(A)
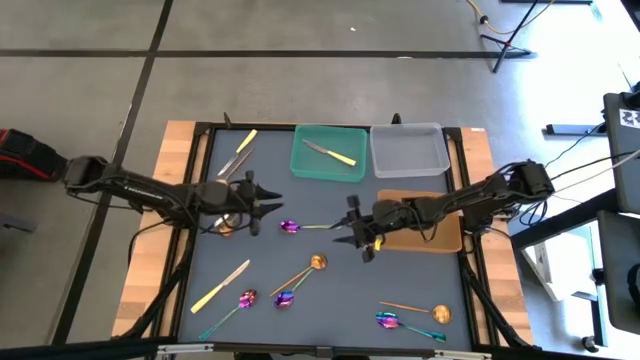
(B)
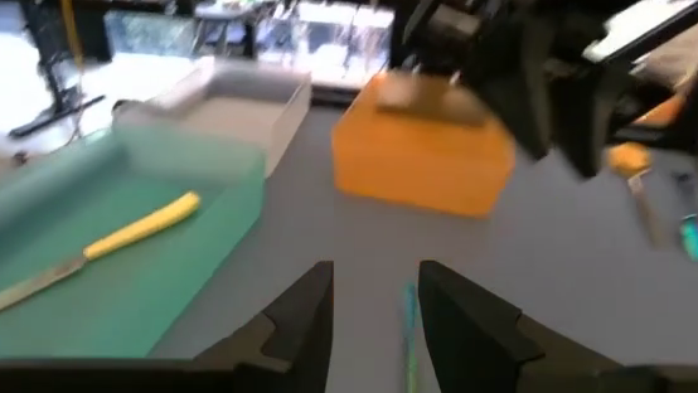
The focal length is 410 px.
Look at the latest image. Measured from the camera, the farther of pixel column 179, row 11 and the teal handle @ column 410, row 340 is pixel column 179, row 11.
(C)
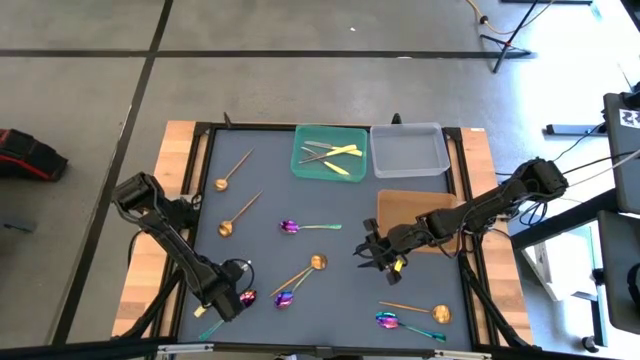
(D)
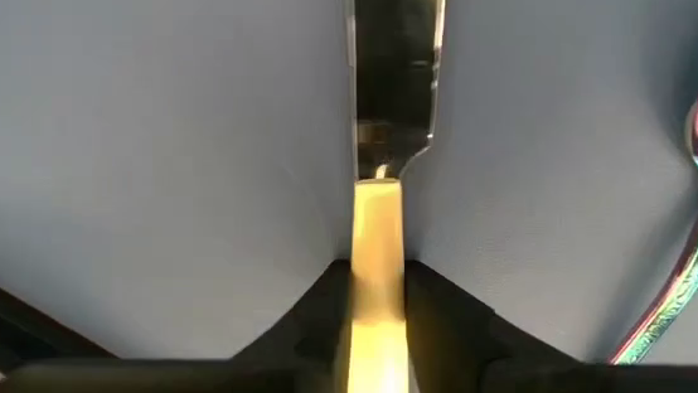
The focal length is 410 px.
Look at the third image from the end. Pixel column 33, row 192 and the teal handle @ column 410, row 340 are 13.9 inches apart.
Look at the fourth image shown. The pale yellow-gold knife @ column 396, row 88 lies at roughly 2.9 inches from the camera.
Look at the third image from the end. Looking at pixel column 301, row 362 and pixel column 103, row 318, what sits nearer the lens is pixel column 301, row 362.
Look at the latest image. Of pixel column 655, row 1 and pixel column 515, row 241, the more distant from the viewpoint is pixel column 515, row 241.
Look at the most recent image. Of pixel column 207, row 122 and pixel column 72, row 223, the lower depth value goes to pixel column 207, row 122.
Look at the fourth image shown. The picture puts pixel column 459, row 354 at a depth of 2.6 inches.
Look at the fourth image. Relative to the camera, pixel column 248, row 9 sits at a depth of 2.8 inches.
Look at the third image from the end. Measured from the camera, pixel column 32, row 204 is 14.0 inches away.
